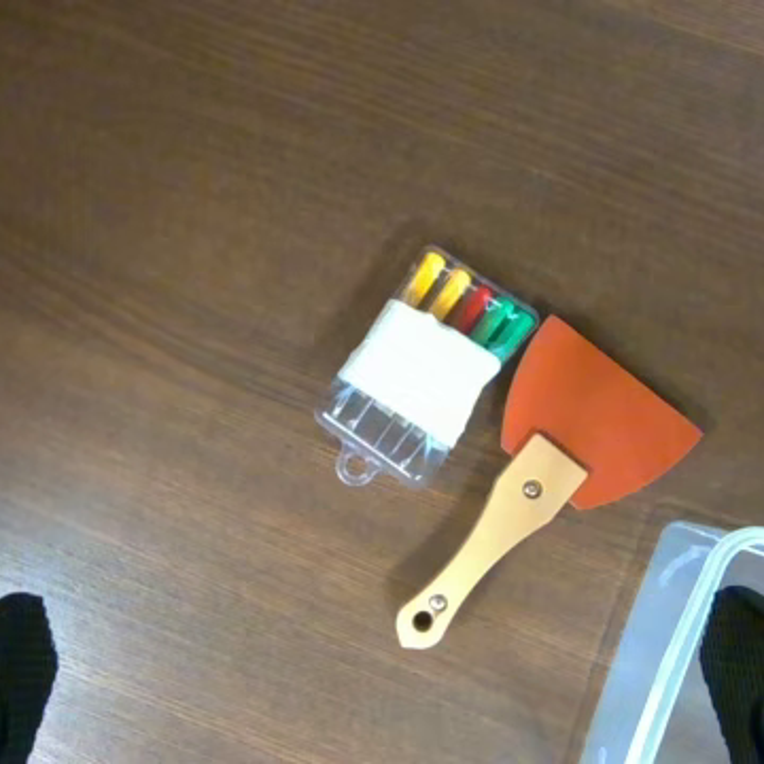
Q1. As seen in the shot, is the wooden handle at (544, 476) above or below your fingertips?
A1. Above.

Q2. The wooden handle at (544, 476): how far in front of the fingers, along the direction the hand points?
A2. Approx. 0.226m.

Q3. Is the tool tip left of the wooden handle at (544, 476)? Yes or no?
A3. Yes

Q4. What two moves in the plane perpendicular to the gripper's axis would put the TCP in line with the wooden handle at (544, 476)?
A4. 0.082m right / 0.126m down.

